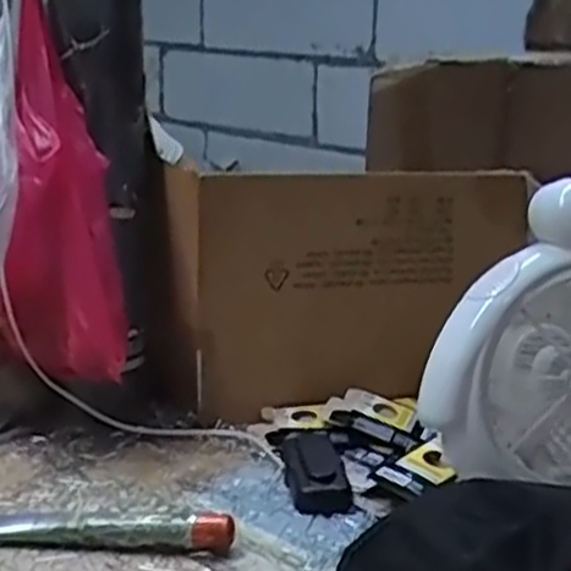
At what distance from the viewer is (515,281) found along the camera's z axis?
2.275 ft

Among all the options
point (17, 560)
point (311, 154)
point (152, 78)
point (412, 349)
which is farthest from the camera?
point (152, 78)

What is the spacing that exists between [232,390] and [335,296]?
0.143 metres

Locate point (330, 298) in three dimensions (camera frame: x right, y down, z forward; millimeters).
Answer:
(47, 14, 902)

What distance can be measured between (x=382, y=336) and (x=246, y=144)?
158.4cm

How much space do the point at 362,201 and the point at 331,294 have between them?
10.1 centimetres

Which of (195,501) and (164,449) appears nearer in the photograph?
(195,501)

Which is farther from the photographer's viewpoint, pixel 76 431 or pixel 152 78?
pixel 152 78

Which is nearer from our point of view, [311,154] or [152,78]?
[311,154]

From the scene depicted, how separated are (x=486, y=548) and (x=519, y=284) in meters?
0.229

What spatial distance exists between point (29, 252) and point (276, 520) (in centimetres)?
30.8

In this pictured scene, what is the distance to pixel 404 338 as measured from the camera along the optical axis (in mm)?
938

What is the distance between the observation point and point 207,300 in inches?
34.30

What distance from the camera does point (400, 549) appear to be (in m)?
0.591

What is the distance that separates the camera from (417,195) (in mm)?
881

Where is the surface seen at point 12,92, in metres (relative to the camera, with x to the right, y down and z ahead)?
(-0.231, -0.164, 0.768)

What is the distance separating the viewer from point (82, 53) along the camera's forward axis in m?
0.793

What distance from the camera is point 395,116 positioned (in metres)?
1.388

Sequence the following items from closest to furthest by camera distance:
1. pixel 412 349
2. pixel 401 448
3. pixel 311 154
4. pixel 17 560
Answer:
pixel 17 560, pixel 401 448, pixel 412 349, pixel 311 154

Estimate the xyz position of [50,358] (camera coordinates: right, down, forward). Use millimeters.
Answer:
(-207, 65, 785)

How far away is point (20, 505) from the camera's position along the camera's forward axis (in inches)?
28.92

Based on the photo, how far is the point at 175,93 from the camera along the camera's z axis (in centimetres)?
275.0

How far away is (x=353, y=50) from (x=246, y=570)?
176.7 centimetres
